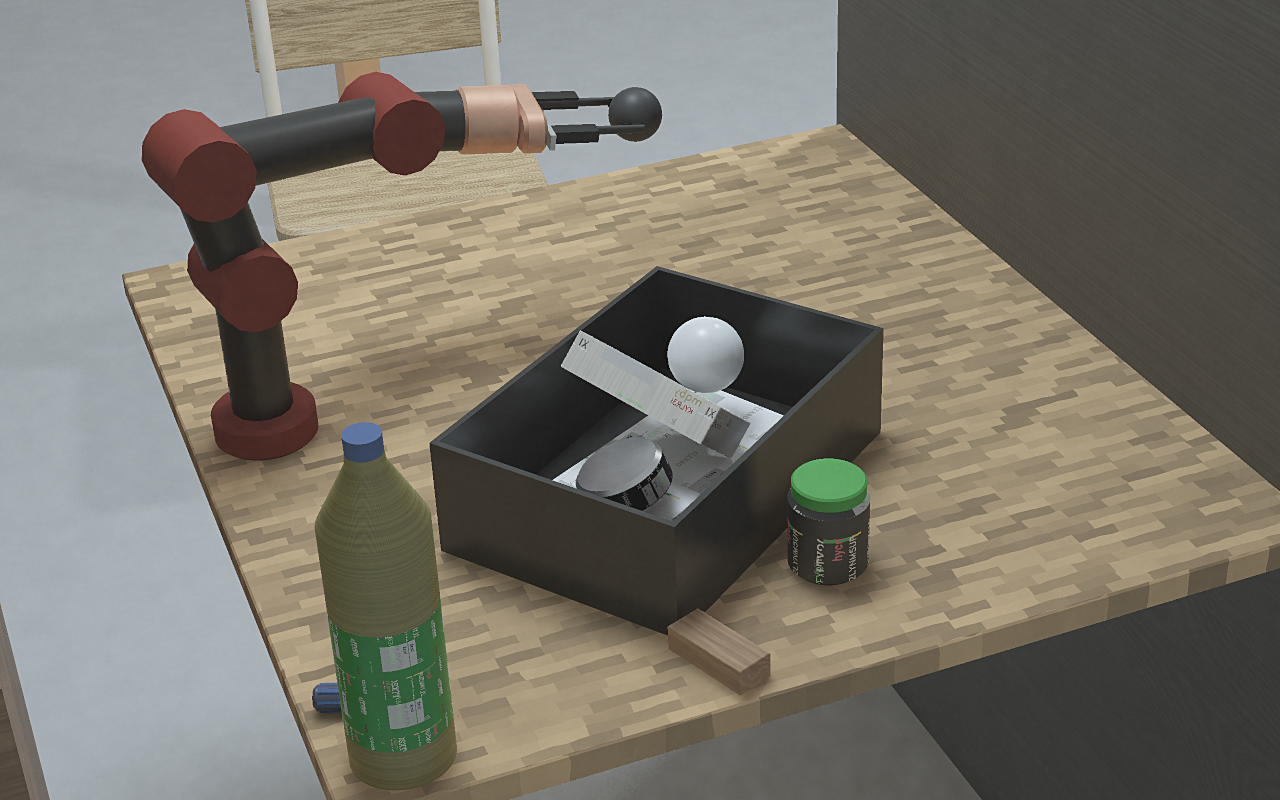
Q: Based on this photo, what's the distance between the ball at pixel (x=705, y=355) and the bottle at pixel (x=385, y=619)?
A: 0.51 m
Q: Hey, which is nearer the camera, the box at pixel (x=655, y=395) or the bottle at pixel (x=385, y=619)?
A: the bottle
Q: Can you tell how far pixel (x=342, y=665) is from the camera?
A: 1.61 m
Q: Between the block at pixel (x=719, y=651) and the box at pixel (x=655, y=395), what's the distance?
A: 0.27 m
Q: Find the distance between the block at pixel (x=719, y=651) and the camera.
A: 1.75 m
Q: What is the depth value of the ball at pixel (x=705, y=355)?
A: 1.95 m
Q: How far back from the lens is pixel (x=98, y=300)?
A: 4.02 m
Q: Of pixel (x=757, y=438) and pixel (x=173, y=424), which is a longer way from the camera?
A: pixel (x=173, y=424)
